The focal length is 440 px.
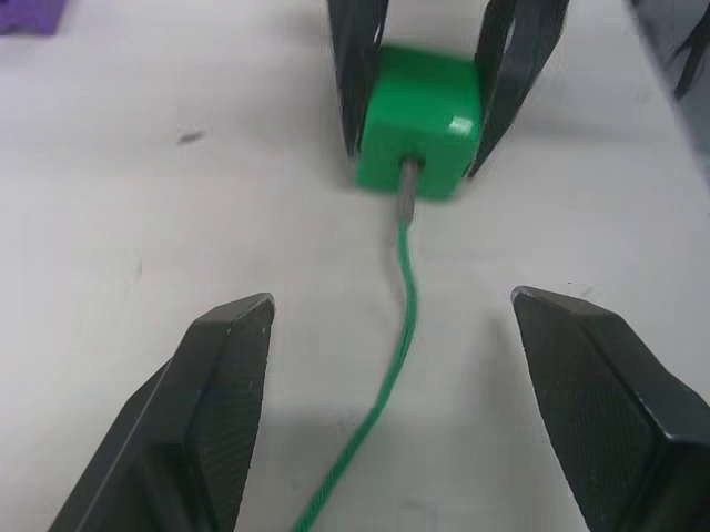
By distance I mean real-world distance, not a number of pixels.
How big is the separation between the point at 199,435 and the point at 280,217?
0.070 m

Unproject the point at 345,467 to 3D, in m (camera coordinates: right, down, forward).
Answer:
(-0.002, 0.041, 0.089)

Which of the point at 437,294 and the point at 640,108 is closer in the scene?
the point at 437,294

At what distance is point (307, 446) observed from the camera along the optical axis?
91 mm

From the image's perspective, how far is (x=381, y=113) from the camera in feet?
0.336

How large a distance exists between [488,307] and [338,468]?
51 millimetres

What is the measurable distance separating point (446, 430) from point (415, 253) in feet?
0.146

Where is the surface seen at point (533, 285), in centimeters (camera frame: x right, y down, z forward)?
(4.6, 0.5, 11.1)

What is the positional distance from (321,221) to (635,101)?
12.1 cm

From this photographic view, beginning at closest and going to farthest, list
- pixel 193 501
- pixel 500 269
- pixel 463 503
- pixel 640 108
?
pixel 193 501
pixel 463 503
pixel 500 269
pixel 640 108

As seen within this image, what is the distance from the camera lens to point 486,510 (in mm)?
85

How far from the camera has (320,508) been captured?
0.085 meters

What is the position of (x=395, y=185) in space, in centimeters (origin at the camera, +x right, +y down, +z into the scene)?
(1.1, -2.2, 12.0)

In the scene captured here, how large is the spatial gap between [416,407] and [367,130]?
0.065 metres

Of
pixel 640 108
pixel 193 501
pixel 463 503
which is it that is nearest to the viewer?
pixel 193 501

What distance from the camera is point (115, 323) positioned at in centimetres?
10.1

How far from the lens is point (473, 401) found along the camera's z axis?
0.314ft

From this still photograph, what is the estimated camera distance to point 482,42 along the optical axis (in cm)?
11.5

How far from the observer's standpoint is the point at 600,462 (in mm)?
65

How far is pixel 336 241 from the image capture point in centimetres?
11.5

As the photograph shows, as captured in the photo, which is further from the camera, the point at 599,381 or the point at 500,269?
the point at 500,269
